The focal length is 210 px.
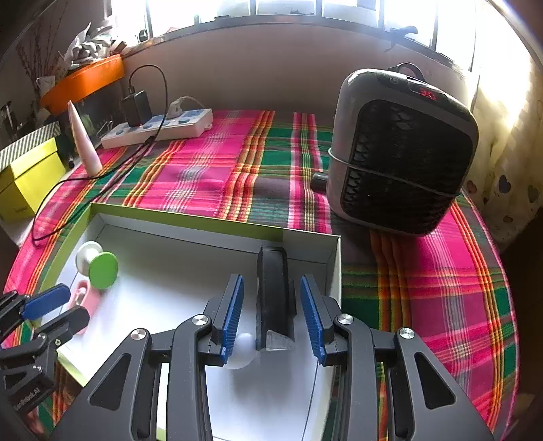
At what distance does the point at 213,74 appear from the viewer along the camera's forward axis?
0.376 m

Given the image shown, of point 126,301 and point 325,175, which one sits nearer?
point 126,301

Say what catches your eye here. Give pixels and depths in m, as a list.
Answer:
- heater [400, 153]: 0.113 m
- power strip [184, 128]: 0.291 m
- green-and-white spool [97, 266]: 0.125 m

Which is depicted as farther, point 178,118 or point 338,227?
point 178,118

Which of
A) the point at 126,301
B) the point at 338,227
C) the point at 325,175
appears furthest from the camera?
the point at 325,175

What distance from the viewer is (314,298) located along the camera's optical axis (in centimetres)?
9.1

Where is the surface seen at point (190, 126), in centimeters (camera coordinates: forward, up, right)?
(28.7, 16.2, -12.6)

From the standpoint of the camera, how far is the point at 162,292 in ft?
0.462

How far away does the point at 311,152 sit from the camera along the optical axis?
0.865 feet

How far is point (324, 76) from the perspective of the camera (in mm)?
348

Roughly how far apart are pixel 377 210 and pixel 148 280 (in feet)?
0.636

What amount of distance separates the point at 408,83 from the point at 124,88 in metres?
0.650

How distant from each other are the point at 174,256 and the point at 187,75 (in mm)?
465

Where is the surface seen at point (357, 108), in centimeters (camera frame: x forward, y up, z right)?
(10.9, 7.6, 5.6)

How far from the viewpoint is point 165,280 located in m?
0.147

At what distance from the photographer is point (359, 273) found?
0.151m

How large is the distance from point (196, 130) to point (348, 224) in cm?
26.9

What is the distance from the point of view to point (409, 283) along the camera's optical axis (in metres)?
0.142
